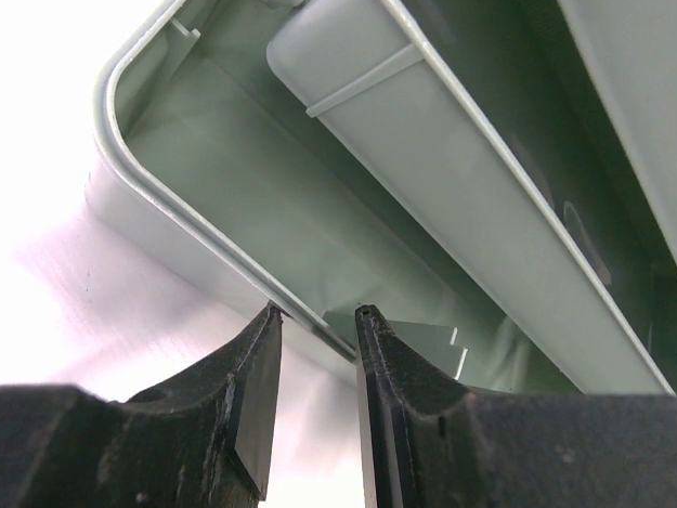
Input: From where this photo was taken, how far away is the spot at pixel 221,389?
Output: It's 3.0 in away.
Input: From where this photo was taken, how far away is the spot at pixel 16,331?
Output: It's 6.5 in away.
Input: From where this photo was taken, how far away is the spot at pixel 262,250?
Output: It's 9.2 in away.
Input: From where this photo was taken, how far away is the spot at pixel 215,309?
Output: It's 8.7 in away.
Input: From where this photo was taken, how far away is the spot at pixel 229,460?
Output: It's 2.9 in away.
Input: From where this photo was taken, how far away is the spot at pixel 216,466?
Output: It's 2.6 in away.
